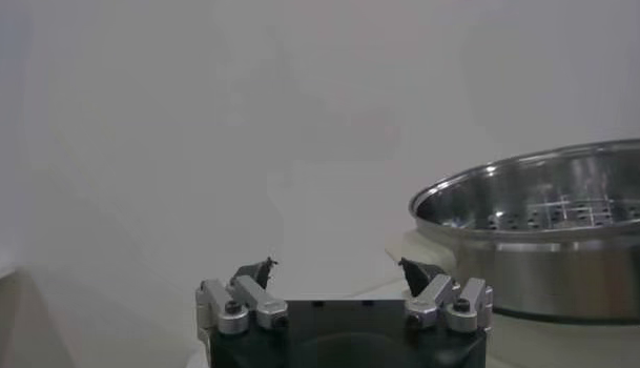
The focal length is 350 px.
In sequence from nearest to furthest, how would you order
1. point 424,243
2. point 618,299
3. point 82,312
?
point 618,299 < point 424,243 < point 82,312

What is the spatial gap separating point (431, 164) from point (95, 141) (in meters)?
0.609

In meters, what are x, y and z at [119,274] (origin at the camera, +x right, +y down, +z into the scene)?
(-0.363, 0.164, 0.618)

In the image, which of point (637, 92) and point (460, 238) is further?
point (637, 92)

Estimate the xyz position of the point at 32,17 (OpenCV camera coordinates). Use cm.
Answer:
(-44.2, -25.5, 52.6)

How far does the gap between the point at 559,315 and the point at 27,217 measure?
744 mm

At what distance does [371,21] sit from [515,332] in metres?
0.540

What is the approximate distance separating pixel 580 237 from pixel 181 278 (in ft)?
2.004

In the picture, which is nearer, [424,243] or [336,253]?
[424,243]

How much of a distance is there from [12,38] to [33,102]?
0.315 ft

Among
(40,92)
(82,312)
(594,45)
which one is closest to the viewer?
(40,92)

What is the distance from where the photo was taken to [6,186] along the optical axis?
55.9 centimetres

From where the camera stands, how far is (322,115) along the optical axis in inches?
25.08

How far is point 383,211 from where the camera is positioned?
0.687 meters

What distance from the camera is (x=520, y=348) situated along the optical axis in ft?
0.949

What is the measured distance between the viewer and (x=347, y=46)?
0.624 meters

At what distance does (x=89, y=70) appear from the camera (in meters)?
0.555

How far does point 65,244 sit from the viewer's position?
59.2 cm

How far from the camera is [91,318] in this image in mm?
622

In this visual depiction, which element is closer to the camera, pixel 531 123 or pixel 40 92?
pixel 40 92

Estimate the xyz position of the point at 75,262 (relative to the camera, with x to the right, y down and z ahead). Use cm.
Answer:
(-43.0, 13.7, 60.0)

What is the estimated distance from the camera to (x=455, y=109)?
0.673 m

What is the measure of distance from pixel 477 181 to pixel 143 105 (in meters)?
0.539
